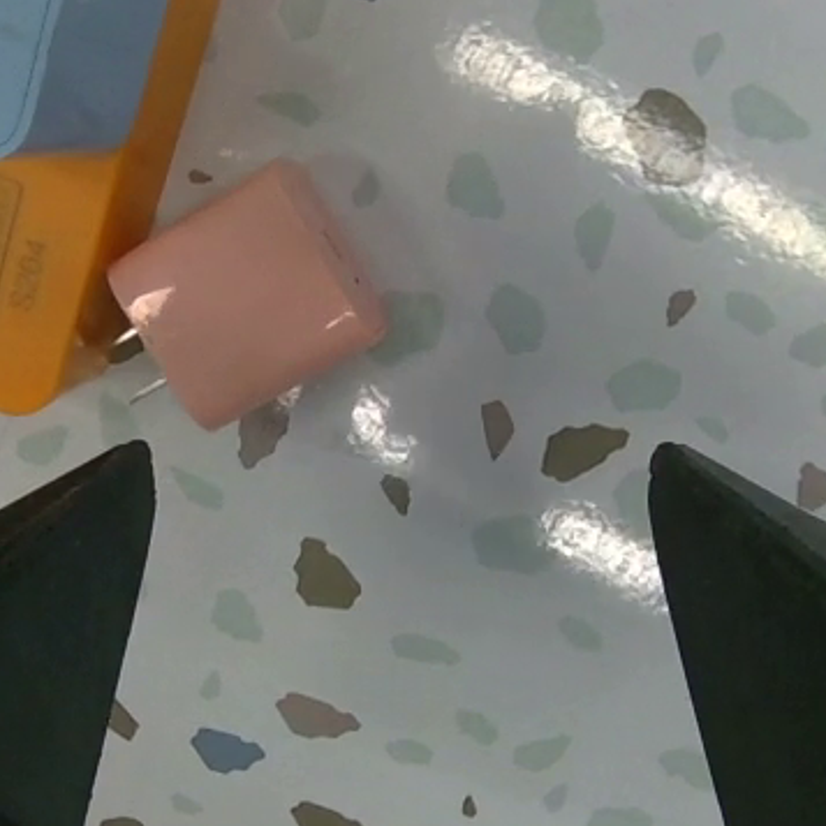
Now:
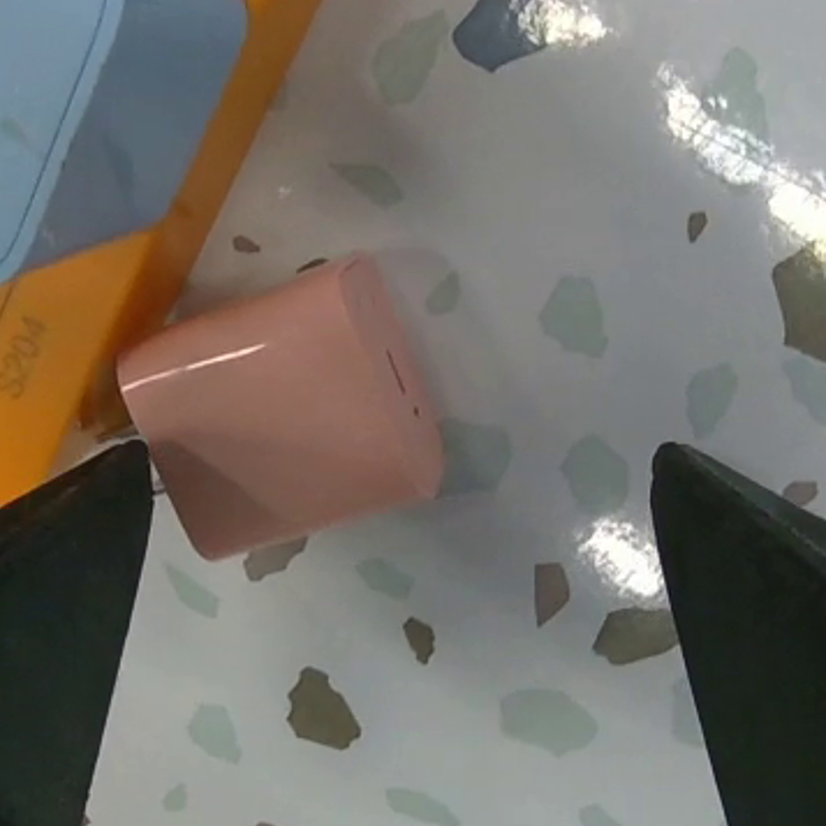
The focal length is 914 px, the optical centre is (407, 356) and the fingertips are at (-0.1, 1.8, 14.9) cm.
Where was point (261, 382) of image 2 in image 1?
[227, 268]
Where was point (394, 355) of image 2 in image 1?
[332, 236]
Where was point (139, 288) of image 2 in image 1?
[116, 212]
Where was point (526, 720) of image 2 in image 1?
[497, 550]
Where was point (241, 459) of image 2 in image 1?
[221, 337]
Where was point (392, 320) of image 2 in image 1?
[327, 213]
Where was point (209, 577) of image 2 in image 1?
[211, 472]
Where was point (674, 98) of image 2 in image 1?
out of view
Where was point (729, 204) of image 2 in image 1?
[577, 73]
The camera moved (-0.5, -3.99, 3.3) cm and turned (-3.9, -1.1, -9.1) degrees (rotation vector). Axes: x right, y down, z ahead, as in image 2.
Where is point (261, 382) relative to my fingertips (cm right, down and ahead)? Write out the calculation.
In image 1: (227, 268)
Lens distortion: small
With the camera's turn undone = (227, 268) rotated by (3.9, 1.1, 9.1) degrees = (265, 179)
Parallax in y = 179 − 382 = -203 px
Pixels from centre = 179 − 356 = -177 px
Depth = (focal length × move down − pixels from centre × move ahead) ÷ parallax = (914 × (-3.99) − (-177) × 3.3) ÷ (-203) = (-3646.86 − (-584.1)) ÷ (-203) = -3062.76 ÷ (-203) = 15.1 cm
Right of the camera = (x − centre x) × depth ÷ focal length = (261 − 407) × 15.1 ÷ 914 = -2.4 cm
Down from the camera = (y − centre y) × depth ÷ focal length = (382 − 356) × 15.1 ÷ 914 = 0.4 cm
From the fingertips = (right, down, depth) − fingertips = (-2.4, 0.4, 15.1) − (-0.1, 1.8, 14.9) = (-2.3, -1.4, 0.2) cm
Is that point where the fingertips would close? maybe
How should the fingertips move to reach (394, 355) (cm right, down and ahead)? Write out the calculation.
In image 1: (332, 236)
Lens distortion: small
With the camera's turn undone = (332, 236) rotated by (3.9, 1.1, 9.1) degrees = (374, 163)
Parallax in y = 163 − 355 = -192 px
Pixels from centre = 163 − 356 = -193 px
Depth = (focal length × move down − pixels from centre × move ahead) ÷ parallax = (914 × (-3.99) − (-193) × 3.3) ÷ (-192) = (-3646.86 − (-636.9)) ÷ (-192) = -3009.96 ÷ (-192) = 15.7 cm
Right of the camera = (x − centre x) × depth ÷ focal length = (394 − 407) × 15.7 ÷ 914 = -0.2 cm
Down from the camera = (y − centre y) × depth ÷ focal length = (355 − 356) × 15.7 ÷ 914 = 0.0 cm
From the fingertips = (right, down, depth) − fingertips = (-0.2, 0.0, 15.7) − (-0.1, 1.8, 14.9) = (-0.1, -1.8, 0.8) cm
Is that point where the fingertips would close? no
